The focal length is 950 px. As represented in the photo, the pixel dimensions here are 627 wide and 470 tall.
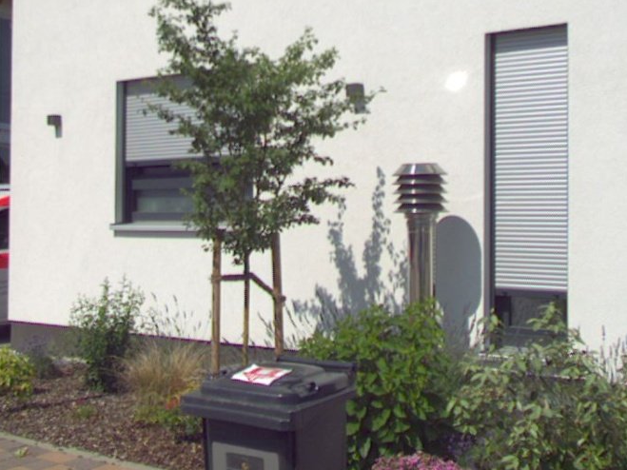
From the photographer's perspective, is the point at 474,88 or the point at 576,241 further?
the point at 474,88

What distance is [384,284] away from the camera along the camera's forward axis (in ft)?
24.2

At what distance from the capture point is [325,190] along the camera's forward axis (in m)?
6.24

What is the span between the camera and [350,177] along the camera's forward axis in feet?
20.8

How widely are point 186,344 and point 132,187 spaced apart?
1587 millimetres

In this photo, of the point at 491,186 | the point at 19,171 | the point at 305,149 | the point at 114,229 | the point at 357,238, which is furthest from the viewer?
the point at 19,171

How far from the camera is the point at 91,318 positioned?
361 inches

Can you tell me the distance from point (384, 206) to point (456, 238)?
635 millimetres

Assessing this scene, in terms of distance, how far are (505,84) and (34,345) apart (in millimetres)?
5478

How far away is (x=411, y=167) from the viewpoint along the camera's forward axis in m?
7.23

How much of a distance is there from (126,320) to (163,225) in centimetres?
136

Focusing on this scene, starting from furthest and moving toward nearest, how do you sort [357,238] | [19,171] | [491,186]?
[19,171] > [357,238] > [491,186]

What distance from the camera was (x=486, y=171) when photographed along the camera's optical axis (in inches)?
272

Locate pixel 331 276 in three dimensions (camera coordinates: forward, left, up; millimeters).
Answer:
(7626, -131, -316)

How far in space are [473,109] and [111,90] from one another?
3757 mm

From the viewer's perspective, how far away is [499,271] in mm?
6987

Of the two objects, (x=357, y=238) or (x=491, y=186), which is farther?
(x=357, y=238)

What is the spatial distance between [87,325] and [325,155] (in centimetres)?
249

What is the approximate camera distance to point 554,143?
265 inches

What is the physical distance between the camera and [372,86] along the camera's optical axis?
24.3 feet

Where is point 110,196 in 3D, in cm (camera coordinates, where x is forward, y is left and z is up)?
(900, 196, 36)

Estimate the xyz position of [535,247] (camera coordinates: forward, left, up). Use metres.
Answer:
(6.81, -1.53, -0.08)
